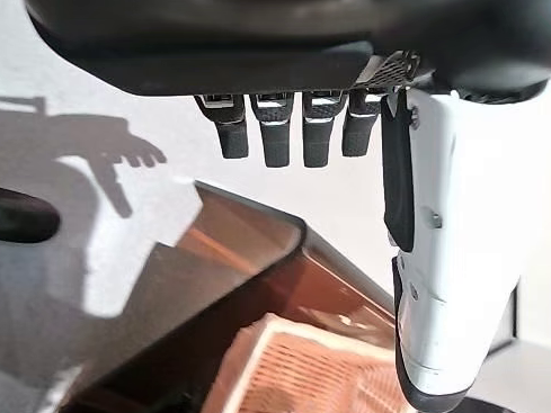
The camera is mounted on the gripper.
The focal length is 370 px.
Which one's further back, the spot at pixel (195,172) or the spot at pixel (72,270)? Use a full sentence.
Measured from the camera, the farther of the spot at pixel (195,172) and the spot at pixel (72,270) is the spot at pixel (195,172).
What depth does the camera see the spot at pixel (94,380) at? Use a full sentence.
From where the picture was taken, the spot at pixel (94,380) is about 56.4 centimeters away.
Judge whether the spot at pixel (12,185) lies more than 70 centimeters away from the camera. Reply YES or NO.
NO
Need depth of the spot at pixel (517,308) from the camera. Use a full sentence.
The camera sees the spot at pixel (517,308) at a depth of 147.8 centimeters.
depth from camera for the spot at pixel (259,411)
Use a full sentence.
The depth of the spot at pixel (259,411) is 34.8 centimeters.
